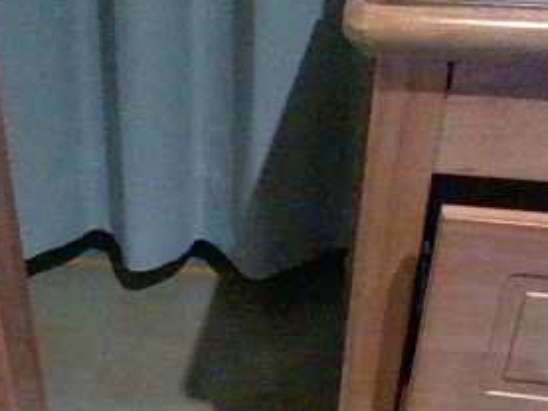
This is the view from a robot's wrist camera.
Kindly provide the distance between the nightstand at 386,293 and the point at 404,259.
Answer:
~23 mm
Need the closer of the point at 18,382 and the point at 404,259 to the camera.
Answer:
The point at 404,259
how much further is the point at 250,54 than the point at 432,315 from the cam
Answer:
~419 mm
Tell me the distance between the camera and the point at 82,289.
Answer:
~1026 mm
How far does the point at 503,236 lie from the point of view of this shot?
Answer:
~424 mm
